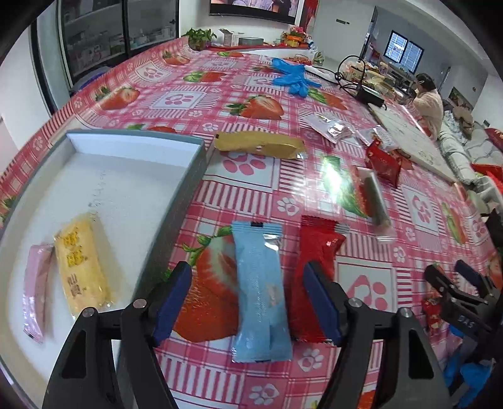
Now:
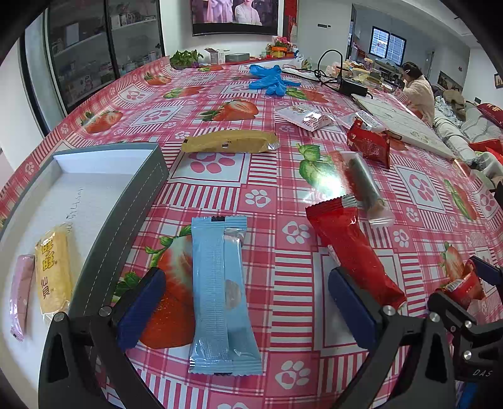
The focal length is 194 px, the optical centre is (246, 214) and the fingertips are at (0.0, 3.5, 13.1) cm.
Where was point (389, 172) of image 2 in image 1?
[396, 192]
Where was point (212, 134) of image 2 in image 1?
[243, 132]
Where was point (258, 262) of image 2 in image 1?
[288, 266]
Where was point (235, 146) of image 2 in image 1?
[267, 150]
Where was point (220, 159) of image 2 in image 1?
[252, 161]
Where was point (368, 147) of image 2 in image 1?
[382, 167]
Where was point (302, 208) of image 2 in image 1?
[324, 219]
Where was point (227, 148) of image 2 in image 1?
[259, 151]
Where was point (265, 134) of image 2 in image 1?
[294, 141]
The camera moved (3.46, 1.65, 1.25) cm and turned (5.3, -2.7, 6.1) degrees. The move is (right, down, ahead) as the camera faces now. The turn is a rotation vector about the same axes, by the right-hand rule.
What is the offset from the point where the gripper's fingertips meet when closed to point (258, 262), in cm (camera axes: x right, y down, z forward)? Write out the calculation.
Same point in image 1: (288, 266)
Lens distortion: small
With the camera's turn undone = (288, 266) rotated by (-5.3, 2.7, -6.1) degrees = (306, 281)
Shift in x = 306 − 258 = 48 px
Pixels from centre = 306 − 246 = 60 px
Depth = (focal length × move right − pixels from centre × move ahead) ÷ shift = (194 × 3.46 − 60 × 1.25) ÷ 48 = (671.24 − 75) ÷ 48 = 596.24 ÷ 48 = 12.4 cm
Right of the camera = (x − centre x) × depth ÷ focal length = (258 − 246) × 12.4 ÷ 194 = 0.8 cm
Down from the camera = (y − centre y) × depth ÷ focal length = (262 − 214) × 12.4 ÷ 194 = 3.1 cm
Offset = (right, down, depth) − fingertips = (0.8, 3.1, 12.4) − (0.0, 3.5, 13.1) = (0.8, -0.4, -0.7) cm
Between the fingers? yes
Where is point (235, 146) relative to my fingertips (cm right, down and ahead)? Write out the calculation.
Same point in image 1: (267, 150)
Lens distortion: small
With the camera's turn undone = (267, 150) rotated by (-5.3, 2.7, -6.1) degrees = (270, 167)
Shift in x = 270 − 235 = 35 px
Pixels from centre = 270 − 246 = 24 px
Depth = (focal length × move right − pixels from centre × move ahead) ÷ shift = (194 × 3.46 − 24 × 1.25) ÷ 35 = (671.24 − 30) ÷ 35 = 641.24 ÷ 35 = 18.3 cm
Right of the camera ≈ -1.2 cm
Down from the camera ≈ -6.7 cm
Offset = (right, down, depth) − fingertips = (-1.2, -6.7, 18.3) − (0.0, 3.5, 13.1) = (-1.2, -10.2, 5.2) cm
Between the fingers? no
